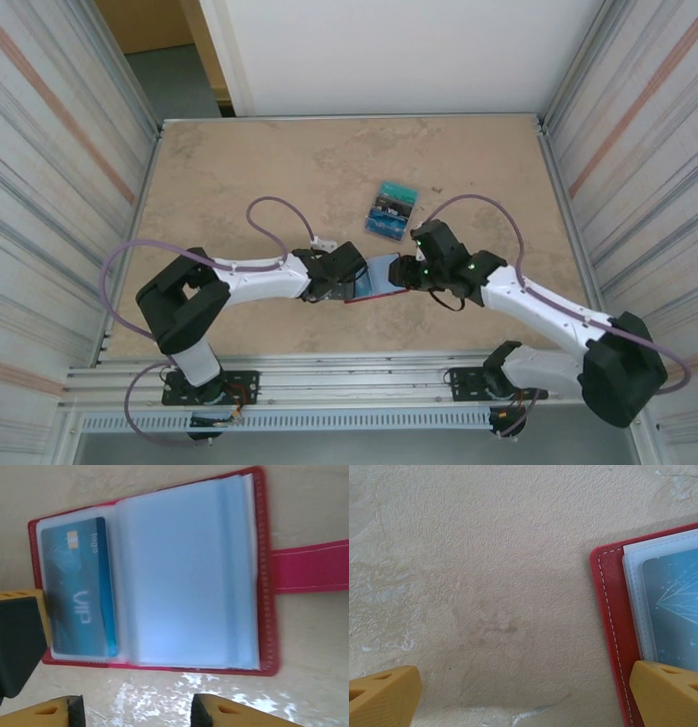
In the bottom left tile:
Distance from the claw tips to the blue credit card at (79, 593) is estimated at 5 in.
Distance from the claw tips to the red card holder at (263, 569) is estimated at 4 in.
